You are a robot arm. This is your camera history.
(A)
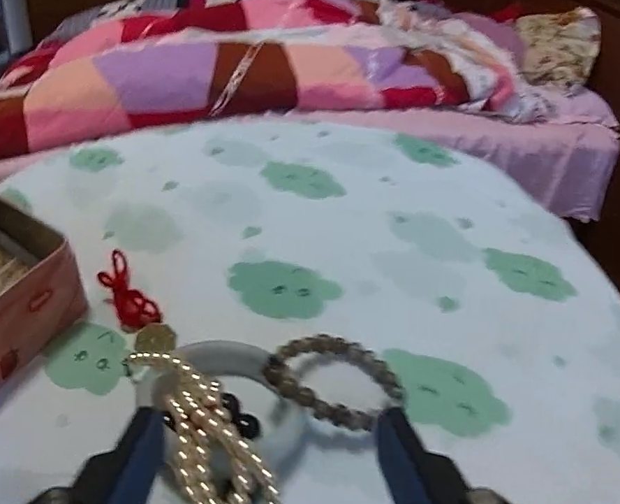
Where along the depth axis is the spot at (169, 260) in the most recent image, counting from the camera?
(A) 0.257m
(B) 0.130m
(A)

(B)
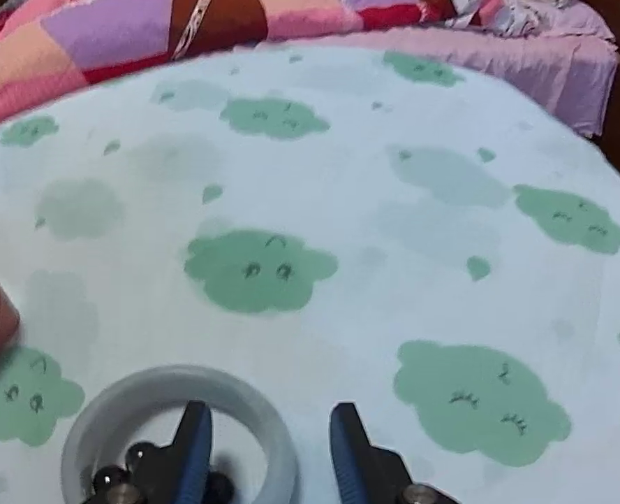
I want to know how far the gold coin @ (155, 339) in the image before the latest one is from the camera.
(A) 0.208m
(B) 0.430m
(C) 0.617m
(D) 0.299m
(A)

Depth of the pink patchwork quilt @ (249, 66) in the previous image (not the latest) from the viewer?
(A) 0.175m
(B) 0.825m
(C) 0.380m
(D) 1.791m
(B)

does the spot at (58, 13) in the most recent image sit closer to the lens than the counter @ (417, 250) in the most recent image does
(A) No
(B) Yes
(A)

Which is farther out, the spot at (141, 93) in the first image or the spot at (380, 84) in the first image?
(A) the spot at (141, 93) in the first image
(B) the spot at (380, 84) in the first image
(B)

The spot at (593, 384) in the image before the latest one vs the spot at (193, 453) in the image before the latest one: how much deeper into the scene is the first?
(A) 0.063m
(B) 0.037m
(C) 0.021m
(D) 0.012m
(A)

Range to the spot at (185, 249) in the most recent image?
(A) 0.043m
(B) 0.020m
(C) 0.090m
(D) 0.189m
(D)

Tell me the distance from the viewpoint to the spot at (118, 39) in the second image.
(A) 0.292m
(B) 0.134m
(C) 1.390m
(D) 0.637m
(D)

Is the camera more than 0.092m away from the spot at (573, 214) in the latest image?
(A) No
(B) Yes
(B)

